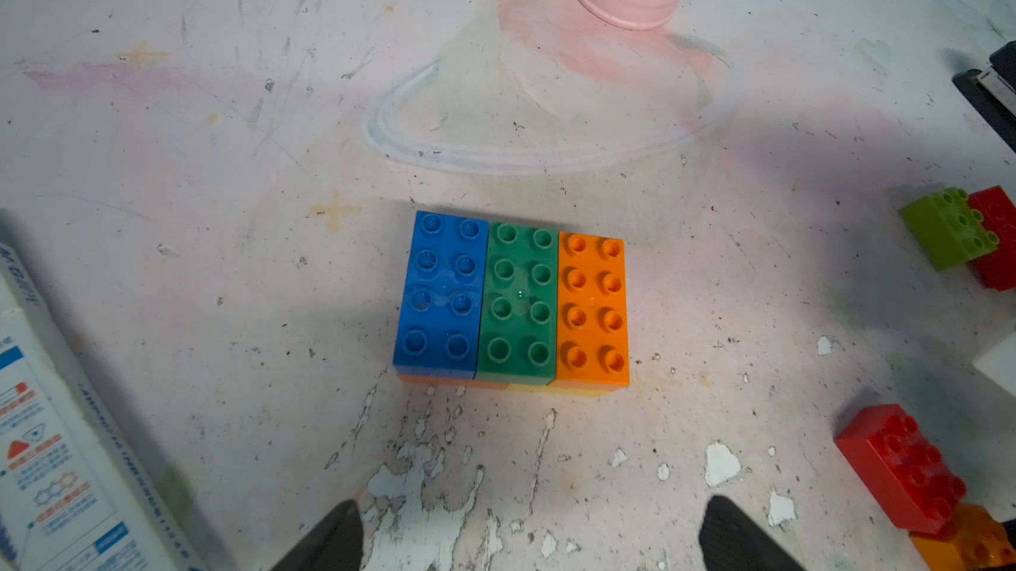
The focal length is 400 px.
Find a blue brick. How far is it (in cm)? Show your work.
Position in the image: (441, 307)
Endpoints: (432, 375), (455, 216)
Size in pixels = sqrt((455 - 432)^2 + (375 - 216)^2) = 161 px
Actual size: about 6.5 cm
Depth = focal length * actual size / size in pixels = 400 * 6.5 / 161 = 16.1 cm
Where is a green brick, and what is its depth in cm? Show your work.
Position in the image: (519, 286)
Endpoints: (514, 382), (529, 228)
Size in pixels = sqrt((529 - 514)^2 + (382 - 228)^2) = 155 px
Actual size: about 6.5 cm
Depth = focal length * actual size / size in pixels = 400 * 6.5 / 155 = 16.8 cm
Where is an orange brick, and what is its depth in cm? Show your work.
Position in the image: (590, 258)
Endpoints: (589, 389), (598, 237)
Size in pixels = sqrt((598 - 589)^2 + (389 - 237)^2) = 152 px
Actual size: about 6.5 cm
Depth = focal length * actual size / size in pixels = 400 * 6.5 / 152 = 17.1 cm
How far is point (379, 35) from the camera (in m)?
0.255
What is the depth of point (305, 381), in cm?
17.9
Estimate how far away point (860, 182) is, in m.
0.290
